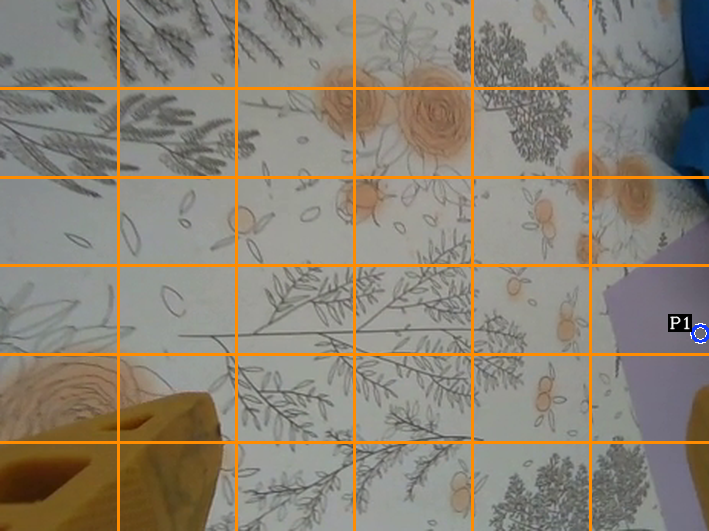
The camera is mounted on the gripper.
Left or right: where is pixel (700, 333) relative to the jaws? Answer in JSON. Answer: {"result": "right"}
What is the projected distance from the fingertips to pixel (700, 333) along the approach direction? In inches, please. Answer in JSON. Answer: {"result_in": 9.4}
